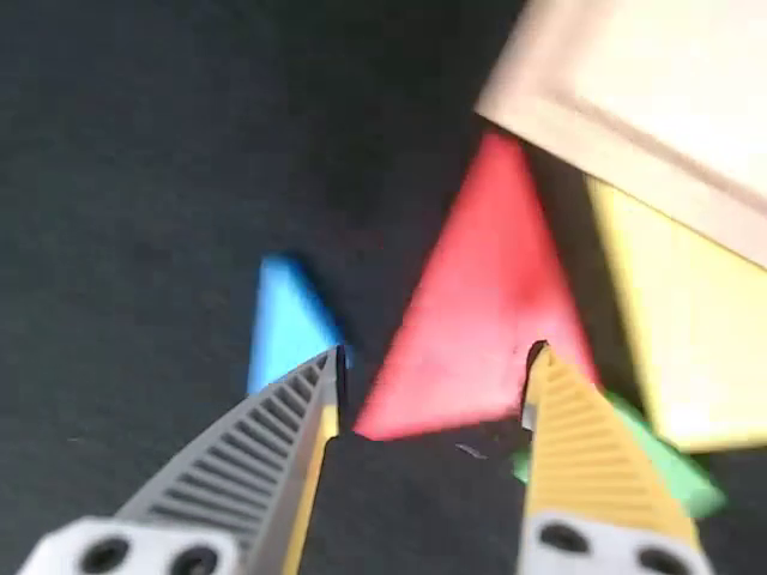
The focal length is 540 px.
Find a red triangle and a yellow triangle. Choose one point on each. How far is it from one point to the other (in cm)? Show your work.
Red triangle: pixel (479, 313), depth ≈ 14.7 cm
Yellow triangle: pixel (671, 325), depth ≈ 13.4 cm
Difference in the image plane ≈ 4.4 cm
Depth difference = 14.7 - 13.4 = 1.3 cm
Distance = sqrt(difference in the image plane^2 + depth difference^2) = sqrt(4.4^2 + 1.3^2) = 4.6 cm
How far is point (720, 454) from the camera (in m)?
0.14
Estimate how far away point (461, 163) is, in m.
0.14
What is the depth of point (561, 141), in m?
0.12
